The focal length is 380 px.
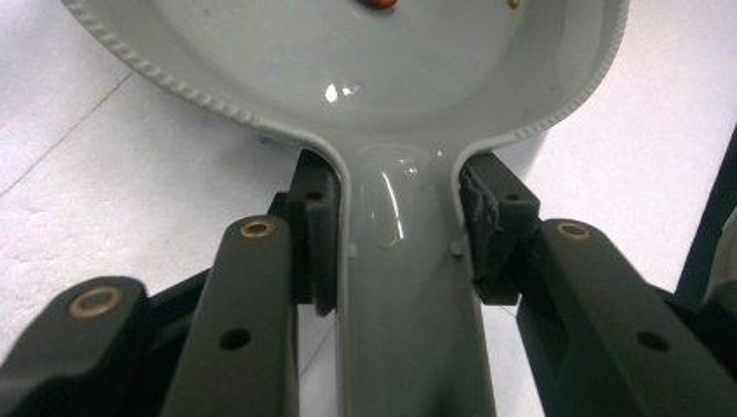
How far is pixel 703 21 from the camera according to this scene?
17.7cm

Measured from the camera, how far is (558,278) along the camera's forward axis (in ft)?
0.221

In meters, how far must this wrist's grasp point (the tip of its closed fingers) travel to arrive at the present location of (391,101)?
0.030

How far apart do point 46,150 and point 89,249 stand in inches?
1.18

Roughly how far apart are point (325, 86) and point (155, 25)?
4.7cm

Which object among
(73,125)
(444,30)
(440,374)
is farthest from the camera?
(444,30)

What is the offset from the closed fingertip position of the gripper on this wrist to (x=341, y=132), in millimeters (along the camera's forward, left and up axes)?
(-2, 12, 17)

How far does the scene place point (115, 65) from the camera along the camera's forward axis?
4.34 inches

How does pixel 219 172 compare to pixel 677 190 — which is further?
pixel 677 190

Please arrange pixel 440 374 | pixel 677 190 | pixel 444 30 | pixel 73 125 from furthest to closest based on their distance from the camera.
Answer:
pixel 677 190, pixel 444 30, pixel 73 125, pixel 440 374

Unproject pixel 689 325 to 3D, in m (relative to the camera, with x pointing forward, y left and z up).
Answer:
(0.068, -0.058, -0.021)

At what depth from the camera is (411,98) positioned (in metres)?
0.118

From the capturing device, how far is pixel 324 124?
10.9 centimetres

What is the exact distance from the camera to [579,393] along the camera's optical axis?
60 mm

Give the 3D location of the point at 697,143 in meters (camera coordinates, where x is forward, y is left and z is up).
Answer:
(0.162, -0.143, 0.028)

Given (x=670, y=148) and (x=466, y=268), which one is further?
(x=670, y=148)

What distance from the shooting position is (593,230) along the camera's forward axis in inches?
3.07

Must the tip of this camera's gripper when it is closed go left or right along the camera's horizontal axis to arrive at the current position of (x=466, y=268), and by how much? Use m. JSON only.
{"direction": "right", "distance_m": 0.018}

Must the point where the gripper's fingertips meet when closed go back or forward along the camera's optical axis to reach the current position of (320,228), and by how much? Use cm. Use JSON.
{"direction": "back", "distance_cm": 3.0}

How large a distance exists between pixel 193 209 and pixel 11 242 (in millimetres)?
44

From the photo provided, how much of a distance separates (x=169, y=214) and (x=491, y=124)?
93 mm

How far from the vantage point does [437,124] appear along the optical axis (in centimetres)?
11.3

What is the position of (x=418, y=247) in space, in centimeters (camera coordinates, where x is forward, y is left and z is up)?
(8.8, -1.1, -0.9)

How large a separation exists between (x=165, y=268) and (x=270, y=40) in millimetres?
71

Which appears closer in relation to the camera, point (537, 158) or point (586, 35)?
point (586, 35)

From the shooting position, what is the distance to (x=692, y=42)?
17.3 cm

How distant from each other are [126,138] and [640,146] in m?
0.187
